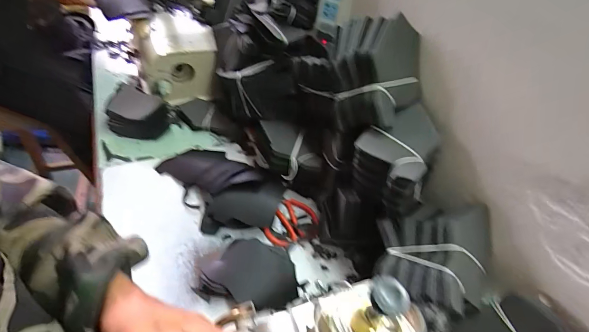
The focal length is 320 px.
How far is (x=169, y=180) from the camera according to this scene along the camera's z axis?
0.66 metres

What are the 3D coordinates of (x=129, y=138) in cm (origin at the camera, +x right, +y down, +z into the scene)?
(-37.6, -6.4, 72.3)

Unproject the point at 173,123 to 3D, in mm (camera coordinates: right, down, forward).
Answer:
(-294, -103, 766)

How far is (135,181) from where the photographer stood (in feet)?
2.15

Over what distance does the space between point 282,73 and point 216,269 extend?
37.3 centimetres

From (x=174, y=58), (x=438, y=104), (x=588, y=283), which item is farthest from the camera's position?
(x=174, y=58)

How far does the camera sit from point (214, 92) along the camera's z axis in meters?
0.81

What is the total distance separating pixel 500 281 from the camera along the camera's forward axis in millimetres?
460

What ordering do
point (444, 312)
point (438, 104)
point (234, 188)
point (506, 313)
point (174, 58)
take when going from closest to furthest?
point (506, 313), point (444, 312), point (438, 104), point (234, 188), point (174, 58)

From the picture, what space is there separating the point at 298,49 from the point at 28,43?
0.69m

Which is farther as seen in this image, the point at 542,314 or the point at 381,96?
the point at 381,96

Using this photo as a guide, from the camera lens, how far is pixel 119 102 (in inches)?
28.15

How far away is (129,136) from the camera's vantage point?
28.45 inches

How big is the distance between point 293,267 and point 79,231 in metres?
0.35

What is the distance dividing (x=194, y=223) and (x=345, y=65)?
15.64 inches

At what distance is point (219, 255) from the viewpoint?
0.56m

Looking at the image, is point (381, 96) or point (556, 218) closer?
point (556, 218)

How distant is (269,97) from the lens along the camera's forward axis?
2.061 ft

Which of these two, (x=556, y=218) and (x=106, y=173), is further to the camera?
(x=106, y=173)

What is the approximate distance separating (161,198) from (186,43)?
0.39 metres

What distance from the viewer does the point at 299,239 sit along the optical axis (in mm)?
612

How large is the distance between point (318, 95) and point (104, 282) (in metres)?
0.45

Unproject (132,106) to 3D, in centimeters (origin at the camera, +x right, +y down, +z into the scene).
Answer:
(-36.8, -13.5, 71.9)
